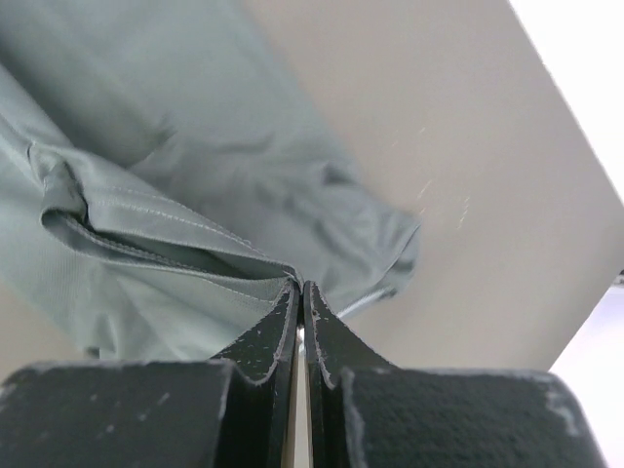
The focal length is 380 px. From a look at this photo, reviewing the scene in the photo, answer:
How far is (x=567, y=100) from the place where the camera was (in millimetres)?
371

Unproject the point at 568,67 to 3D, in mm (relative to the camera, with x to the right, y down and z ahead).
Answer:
(241, -159, 354)

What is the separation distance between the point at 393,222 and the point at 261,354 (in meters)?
0.254

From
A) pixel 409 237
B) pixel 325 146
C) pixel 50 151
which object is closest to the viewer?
pixel 50 151

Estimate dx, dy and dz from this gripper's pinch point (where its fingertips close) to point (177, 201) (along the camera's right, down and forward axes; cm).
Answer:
(-8.7, -4.4, 10.8)

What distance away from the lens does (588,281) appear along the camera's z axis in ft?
1.348

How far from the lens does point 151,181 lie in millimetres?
251

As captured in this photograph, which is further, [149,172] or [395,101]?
[395,101]

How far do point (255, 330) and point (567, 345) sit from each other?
1.453 ft

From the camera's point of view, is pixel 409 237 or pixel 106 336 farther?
pixel 409 237

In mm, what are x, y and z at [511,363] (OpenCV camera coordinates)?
(203, 128, 384)

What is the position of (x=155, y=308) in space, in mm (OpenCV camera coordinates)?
(-104, 47, 253)

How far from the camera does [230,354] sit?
0.079 m

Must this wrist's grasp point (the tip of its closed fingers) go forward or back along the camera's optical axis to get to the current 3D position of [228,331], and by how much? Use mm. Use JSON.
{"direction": "forward", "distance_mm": 107}

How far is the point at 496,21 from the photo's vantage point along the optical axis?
33.2 cm

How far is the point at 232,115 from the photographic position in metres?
0.264

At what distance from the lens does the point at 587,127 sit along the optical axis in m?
0.382

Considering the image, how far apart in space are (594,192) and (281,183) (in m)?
0.340

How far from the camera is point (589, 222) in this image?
15.77 inches

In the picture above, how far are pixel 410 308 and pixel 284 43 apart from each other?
0.773 ft

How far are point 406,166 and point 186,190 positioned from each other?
0.175m

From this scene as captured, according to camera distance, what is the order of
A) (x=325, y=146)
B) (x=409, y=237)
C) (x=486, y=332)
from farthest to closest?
1. (x=486, y=332)
2. (x=409, y=237)
3. (x=325, y=146)

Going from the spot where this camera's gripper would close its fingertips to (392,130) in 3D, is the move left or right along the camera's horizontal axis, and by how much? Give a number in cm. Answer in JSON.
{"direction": "right", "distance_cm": 6.9}

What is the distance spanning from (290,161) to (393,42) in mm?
128

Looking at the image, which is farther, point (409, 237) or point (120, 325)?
point (409, 237)

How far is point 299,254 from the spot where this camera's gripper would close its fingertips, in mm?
144

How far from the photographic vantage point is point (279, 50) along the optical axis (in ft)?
0.888
